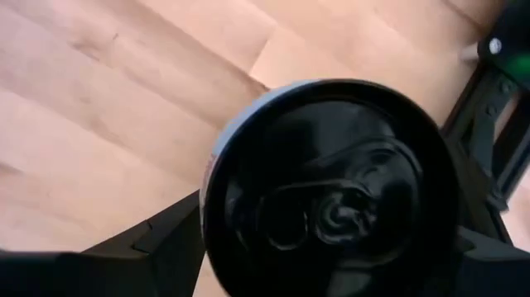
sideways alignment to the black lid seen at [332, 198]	Right 1.0 cm
